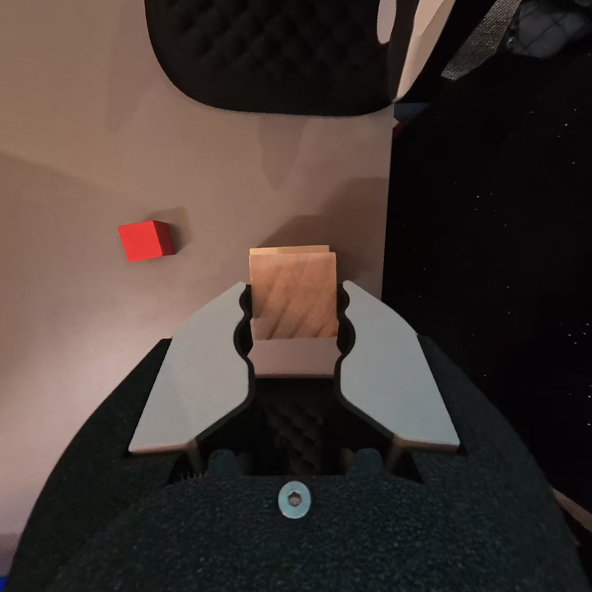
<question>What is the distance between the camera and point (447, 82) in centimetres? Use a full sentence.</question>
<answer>From the viewpoint of this photo, point (447, 82) is 42.6cm away.</answer>
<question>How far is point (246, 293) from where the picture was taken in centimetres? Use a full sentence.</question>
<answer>The photo places point (246, 293) at a depth of 11.7cm.</answer>
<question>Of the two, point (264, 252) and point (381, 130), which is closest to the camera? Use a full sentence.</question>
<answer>Of point (264, 252) and point (381, 130), the camera is closer to point (264, 252).</answer>
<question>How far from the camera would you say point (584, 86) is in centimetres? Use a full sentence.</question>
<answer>The camera depth at point (584, 86) is 20.0cm.</answer>
